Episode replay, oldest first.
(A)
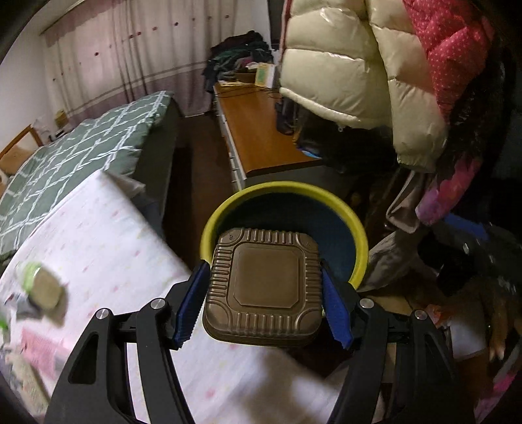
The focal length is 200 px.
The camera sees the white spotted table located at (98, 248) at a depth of 19.9 cm.
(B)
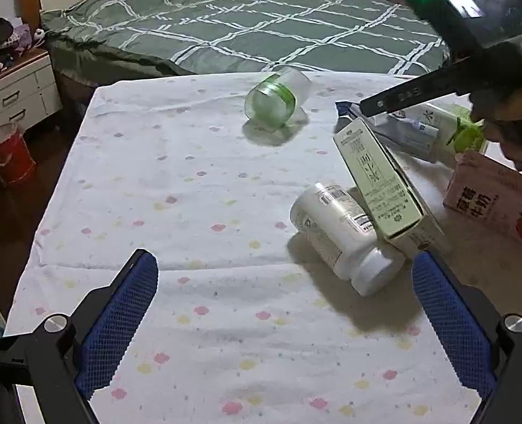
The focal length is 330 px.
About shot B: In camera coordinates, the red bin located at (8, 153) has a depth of 124.0 cm.
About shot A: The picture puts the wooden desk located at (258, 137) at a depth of 72.9 cm.
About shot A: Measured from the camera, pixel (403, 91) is 17.5 cm away.
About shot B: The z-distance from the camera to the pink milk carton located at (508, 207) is 23.6 cm.
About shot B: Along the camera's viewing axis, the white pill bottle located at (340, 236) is 21.3 cm out.
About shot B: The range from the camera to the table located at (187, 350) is 19.8 cm.
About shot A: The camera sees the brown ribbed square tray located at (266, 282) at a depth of 9.5 cm.
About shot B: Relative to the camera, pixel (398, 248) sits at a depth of 20.5 cm.
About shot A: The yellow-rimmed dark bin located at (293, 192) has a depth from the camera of 34.6 cm.
